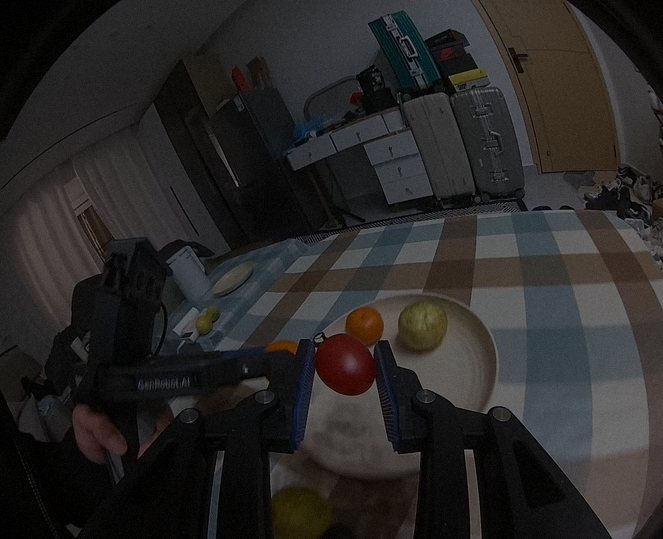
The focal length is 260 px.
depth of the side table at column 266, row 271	89 centimeters
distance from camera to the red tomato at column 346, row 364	11 centimeters
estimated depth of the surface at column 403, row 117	138 centimeters
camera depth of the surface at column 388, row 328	28 centimeters
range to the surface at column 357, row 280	41 centimeters
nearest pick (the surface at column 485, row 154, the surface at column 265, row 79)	The surface at column 485, row 154
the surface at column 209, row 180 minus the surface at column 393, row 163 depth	85 centimeters
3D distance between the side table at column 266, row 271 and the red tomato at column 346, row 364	84 centimeters
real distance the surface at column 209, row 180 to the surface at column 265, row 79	129 centimeters
